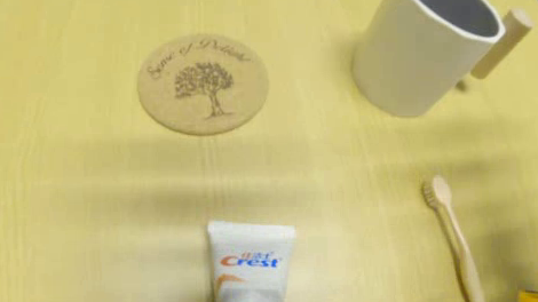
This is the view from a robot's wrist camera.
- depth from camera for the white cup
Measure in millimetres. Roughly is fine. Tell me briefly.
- Estimated at 201 mm.
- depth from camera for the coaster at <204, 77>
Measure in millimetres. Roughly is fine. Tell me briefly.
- Estimated at 283 mm.
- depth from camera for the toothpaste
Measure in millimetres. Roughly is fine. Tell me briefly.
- Estimated at 211 mm.
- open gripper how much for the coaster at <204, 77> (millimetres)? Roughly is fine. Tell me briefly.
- Maybe 104 mm.
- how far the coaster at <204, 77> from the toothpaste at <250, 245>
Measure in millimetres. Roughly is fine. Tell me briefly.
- Roughly 156 mm.
